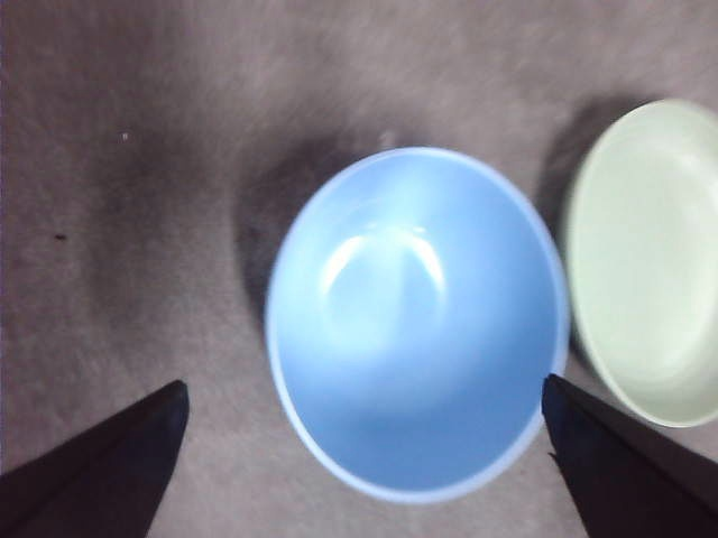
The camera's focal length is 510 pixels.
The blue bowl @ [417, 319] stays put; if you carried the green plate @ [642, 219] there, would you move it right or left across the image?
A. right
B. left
B
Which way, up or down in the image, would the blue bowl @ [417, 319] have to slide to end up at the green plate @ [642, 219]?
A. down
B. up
B
